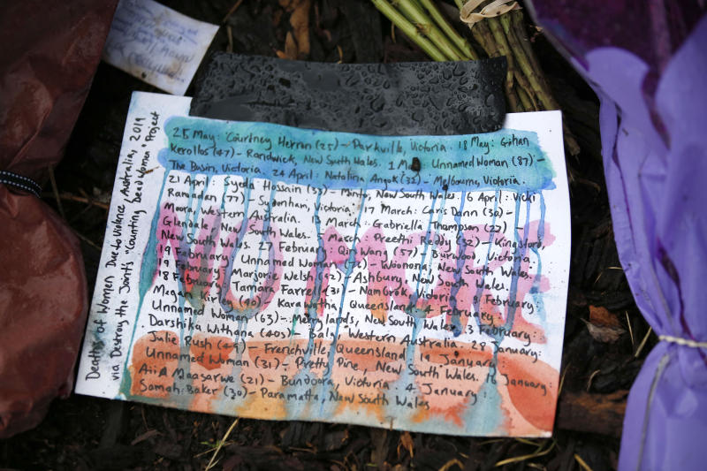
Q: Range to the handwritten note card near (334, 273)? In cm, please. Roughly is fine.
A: roughly 45 cm
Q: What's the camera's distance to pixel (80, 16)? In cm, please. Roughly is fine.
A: roughly 44 cm
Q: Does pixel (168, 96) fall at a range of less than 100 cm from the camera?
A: yes
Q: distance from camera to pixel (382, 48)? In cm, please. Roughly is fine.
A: roughly 48 cm
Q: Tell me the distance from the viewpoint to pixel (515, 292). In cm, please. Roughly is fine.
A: roughly 43 cm
